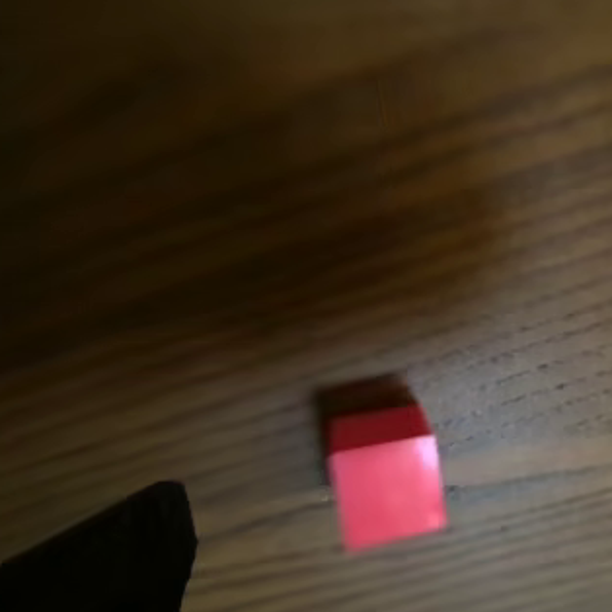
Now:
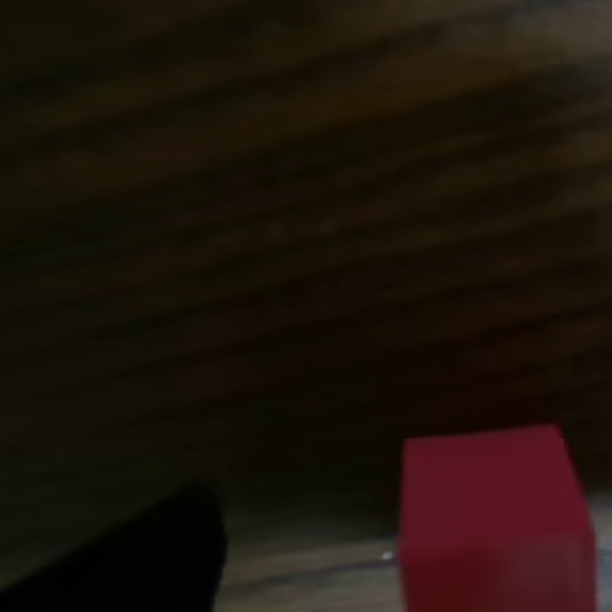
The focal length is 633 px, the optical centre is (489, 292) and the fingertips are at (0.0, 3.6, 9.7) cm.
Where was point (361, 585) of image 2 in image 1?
[311, 522]
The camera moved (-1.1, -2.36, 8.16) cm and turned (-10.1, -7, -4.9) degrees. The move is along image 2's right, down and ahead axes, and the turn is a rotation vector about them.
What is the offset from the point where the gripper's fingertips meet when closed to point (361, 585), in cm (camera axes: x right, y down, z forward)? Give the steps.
Same point in image 1: (311, 522)
Lens distortion: small
Without the rotation = (311, 522) rotated by (10.1, 7, 4.9) degrees = (385, 386)
Parallax in y = 386 - 585 = -199 px
Pixels from centre = 386 - 292 = 94 px
Depth = (focal length × move down - pixels from centre × move ahead) / parallax = (633 × (-2.36) - 94 × 8.16) / (-199) = (-1493.88 - 767.04) / (-199) = -2260.92 / (-199) = 11.4 cm
Right of the camera = (x - centre x) × depth / focal length = (361 - 489) × 11.4 / 633 = -2.3 cm
Down from the camera = (y - centre y) × depth / focal length = (585 - 292) × 11.4 / 633 = 5.3 cm
From the fingertips = (right, down, depth) - fingertips = (-2.3, 5.3, 11.4) - (0.0, 3.6, 9.7) = (-2.3, 1.7, 1.7) cm
Between the fingers? no
